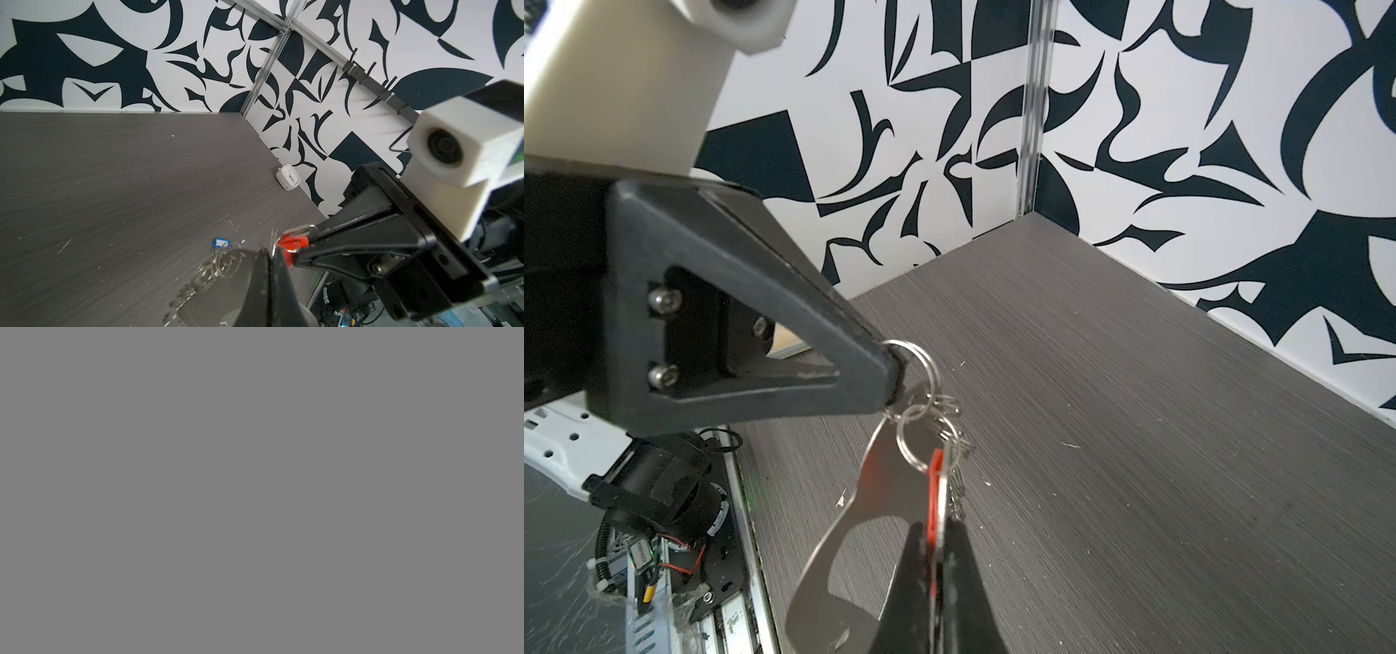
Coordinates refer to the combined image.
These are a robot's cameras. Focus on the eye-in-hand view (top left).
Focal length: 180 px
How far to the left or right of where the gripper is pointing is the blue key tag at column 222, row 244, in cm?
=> Best guess: 11.0 cm to the left.
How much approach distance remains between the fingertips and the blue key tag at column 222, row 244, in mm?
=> 250 mm ahead.
